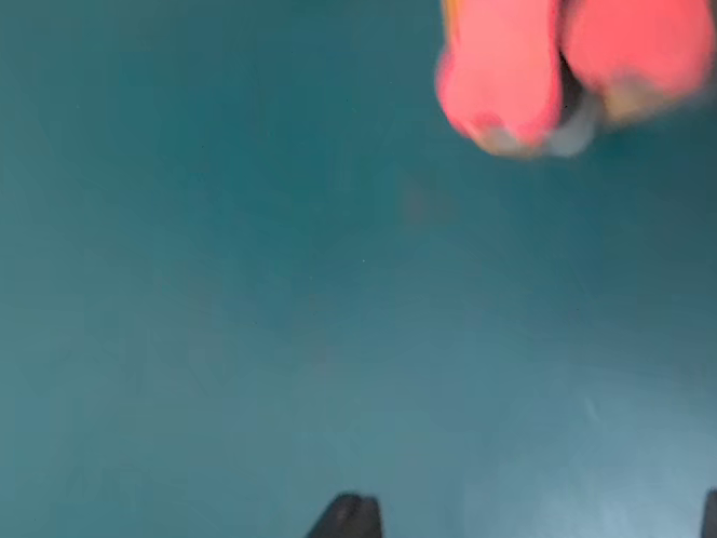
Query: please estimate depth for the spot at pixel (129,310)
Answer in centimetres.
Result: 34.5cm
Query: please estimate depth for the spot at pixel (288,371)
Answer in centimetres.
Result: 26.7cm
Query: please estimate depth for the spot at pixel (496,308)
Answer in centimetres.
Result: 20.6cm
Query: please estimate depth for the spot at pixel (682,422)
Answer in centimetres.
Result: 16.6cm
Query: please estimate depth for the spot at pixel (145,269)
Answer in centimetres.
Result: 34.0cm
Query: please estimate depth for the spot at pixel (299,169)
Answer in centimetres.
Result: 27.3cm
